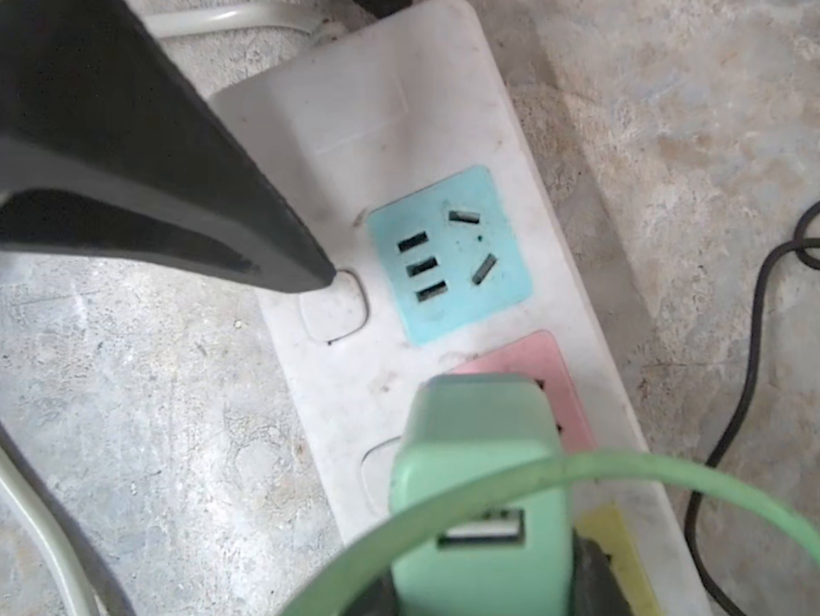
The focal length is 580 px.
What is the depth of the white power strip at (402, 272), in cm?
14.4
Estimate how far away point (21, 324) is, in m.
0.178
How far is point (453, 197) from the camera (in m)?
0.148
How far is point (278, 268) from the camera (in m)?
0.115
